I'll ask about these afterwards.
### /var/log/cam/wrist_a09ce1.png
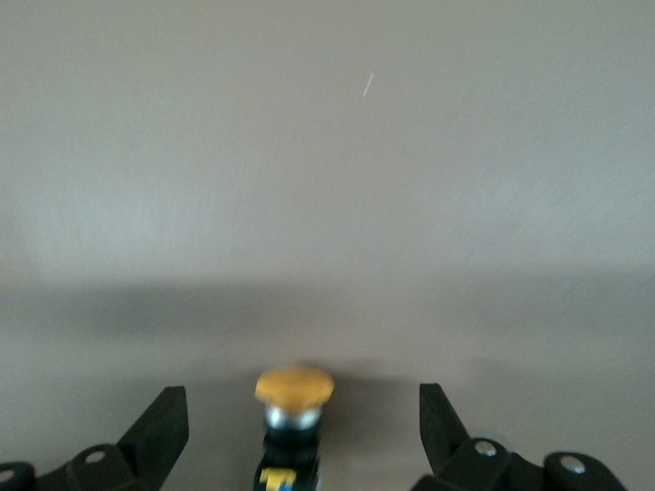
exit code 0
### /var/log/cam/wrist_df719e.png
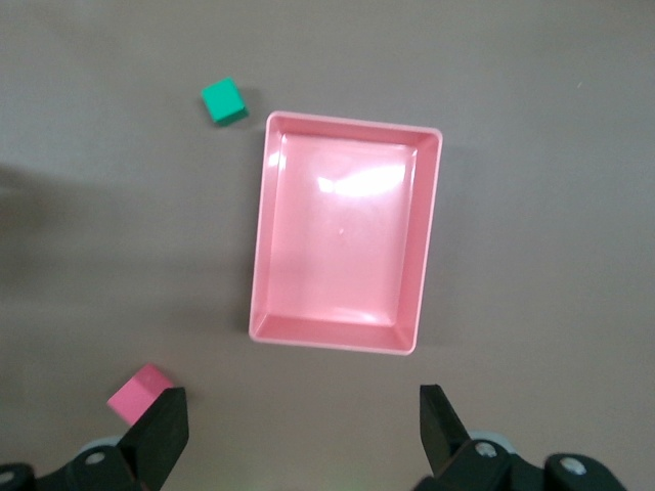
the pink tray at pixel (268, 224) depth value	61.4cm
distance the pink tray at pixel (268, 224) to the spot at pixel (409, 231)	22.5cm
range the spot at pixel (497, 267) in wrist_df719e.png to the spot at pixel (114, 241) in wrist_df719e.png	63.8cm
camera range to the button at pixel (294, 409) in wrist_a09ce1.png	19.3cm
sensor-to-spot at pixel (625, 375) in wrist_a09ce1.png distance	20.6cm
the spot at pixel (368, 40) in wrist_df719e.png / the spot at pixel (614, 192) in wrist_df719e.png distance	47.4cm
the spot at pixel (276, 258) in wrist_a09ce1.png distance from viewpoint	22.5cm
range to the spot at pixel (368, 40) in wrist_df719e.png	61.7cm
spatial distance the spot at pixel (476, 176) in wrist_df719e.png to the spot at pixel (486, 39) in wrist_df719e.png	21.4cm
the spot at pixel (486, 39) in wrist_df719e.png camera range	61.9cm
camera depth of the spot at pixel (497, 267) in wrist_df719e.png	66.1cm
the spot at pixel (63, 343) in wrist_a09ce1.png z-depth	23.5cm
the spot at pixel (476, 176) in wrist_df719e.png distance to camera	64.3cm
